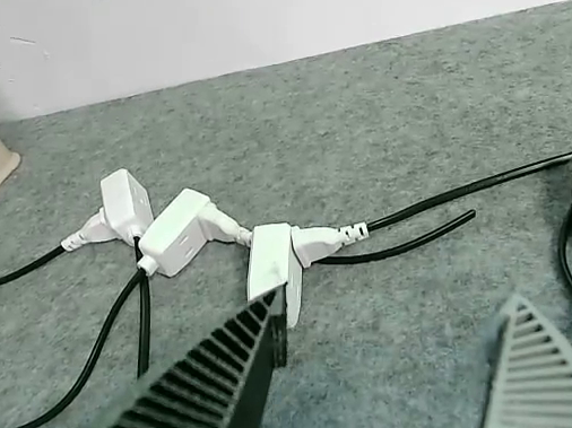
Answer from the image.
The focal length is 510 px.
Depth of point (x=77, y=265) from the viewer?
roughly 33.2 centimeters
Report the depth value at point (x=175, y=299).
roughly 28.5 centimeters
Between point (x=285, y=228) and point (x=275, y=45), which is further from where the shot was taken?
point (x=275, y=45)
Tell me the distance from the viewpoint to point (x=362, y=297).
roughly 24.7 centimeters
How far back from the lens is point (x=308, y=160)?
roughly 33.9 centimeters
